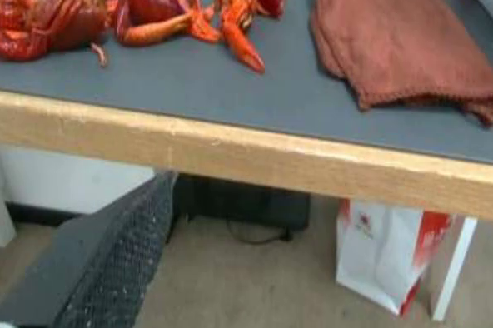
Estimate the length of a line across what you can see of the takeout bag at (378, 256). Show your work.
True span: about 24.7 cm
Opposite edges: (337, 249), (427, 265)
Span in pixels = sqrt((427 - 337)^2 + (265 - 249)^2) = 91 px
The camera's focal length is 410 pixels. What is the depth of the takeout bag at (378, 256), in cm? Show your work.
Depth = focal length * true span / span in pixels = 410 * 24.7 / 91 = 111.3 cm
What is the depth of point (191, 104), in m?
0.253
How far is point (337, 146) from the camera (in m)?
0.238
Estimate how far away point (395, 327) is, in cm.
113.0
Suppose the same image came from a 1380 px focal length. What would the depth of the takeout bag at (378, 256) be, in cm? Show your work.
Depth = focal length * true span / span in pixels = 1380 * 24.7 / 91 = 374.6 cm
